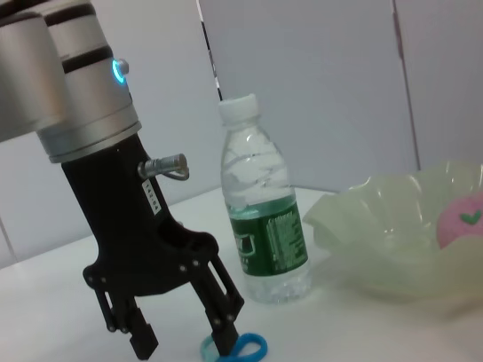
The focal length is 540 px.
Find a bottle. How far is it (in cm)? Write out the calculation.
Pixel: (262, 208)
Edges: (235, 98), (285, 301)
Span in the image = √((285 - 235)² + (301 - 98)²) = 209 px
Actual span ≈ 17.4 cm
Depth = focal length × actual span / span in the image = 540 × 17.4 / 209 = 45.0 cm
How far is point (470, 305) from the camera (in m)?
0.388
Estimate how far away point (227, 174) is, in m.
0.443
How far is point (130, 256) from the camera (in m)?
0.321
